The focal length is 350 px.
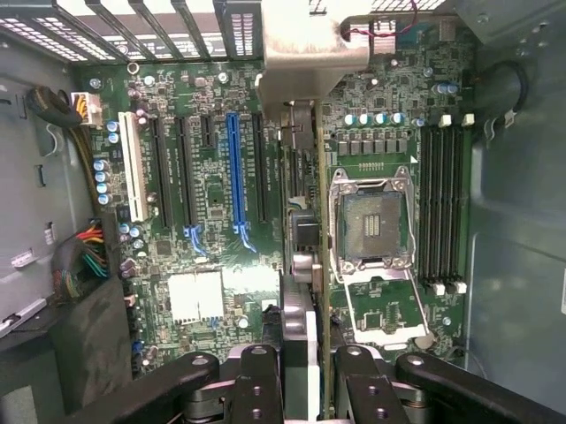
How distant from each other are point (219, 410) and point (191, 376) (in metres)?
0.01

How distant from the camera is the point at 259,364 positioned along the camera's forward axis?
9.6 cm

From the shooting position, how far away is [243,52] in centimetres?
25.8

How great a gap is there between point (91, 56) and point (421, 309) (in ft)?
1.03

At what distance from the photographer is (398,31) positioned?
0.27 m

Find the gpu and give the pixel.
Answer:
(299, 231)

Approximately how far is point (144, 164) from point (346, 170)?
0.549 feet

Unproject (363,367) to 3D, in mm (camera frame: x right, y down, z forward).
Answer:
(22, 42, 95)

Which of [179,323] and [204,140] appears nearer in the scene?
[204,140]

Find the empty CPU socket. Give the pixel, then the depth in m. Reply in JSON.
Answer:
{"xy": [376, 226], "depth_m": 0.306}

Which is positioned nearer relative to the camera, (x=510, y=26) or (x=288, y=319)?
(x=288, y=319)

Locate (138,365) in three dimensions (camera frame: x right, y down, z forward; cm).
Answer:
(-12.8, 13.3, 30.8)

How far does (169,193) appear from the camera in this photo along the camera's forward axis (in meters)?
0.29

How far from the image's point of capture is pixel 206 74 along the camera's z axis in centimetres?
27.6

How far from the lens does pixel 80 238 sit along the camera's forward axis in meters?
0.24

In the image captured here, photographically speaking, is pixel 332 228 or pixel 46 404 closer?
pixel 46 404

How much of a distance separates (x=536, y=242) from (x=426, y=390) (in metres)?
0.20

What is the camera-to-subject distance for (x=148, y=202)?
11.30 inches

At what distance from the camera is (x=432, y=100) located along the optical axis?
29.3cm
